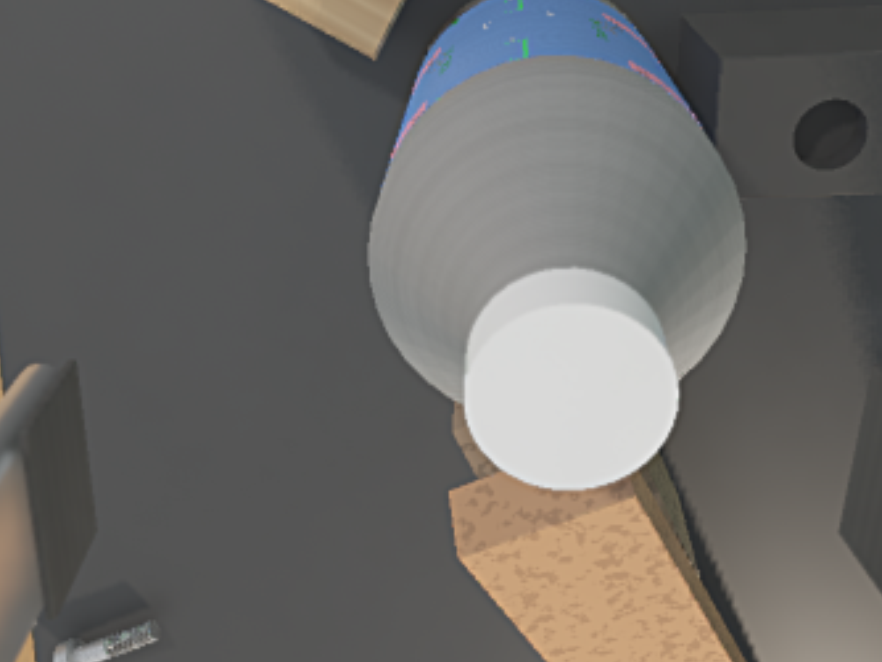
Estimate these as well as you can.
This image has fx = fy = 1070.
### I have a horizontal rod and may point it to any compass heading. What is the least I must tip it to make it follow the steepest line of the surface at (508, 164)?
58°.

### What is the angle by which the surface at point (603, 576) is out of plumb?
70°.

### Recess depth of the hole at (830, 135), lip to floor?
1.0 cm.

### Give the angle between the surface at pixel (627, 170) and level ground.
58°.

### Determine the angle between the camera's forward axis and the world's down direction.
25°.

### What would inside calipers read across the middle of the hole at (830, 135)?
1.6 cm.

